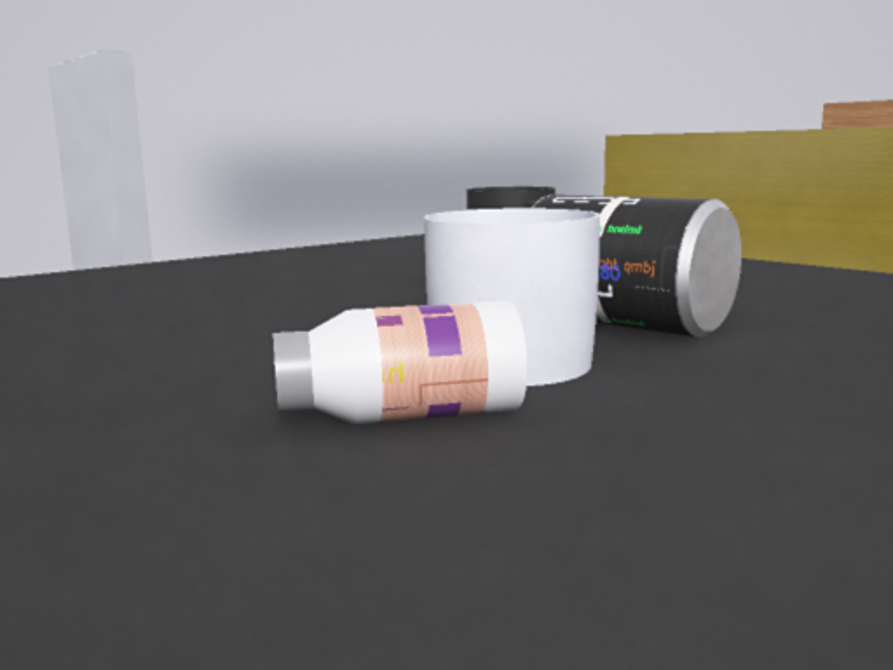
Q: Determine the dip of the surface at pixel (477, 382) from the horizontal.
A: ~80 deg
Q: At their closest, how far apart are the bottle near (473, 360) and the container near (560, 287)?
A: ~0.3in
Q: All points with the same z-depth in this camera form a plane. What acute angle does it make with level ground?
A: ~77 deg
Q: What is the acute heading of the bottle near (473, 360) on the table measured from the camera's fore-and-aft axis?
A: ~78 deg
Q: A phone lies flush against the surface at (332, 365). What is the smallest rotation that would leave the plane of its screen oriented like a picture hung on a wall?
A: ~17 deg
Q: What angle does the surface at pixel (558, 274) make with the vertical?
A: ~1 deg
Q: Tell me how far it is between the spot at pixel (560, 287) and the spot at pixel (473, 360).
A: ~2.8in
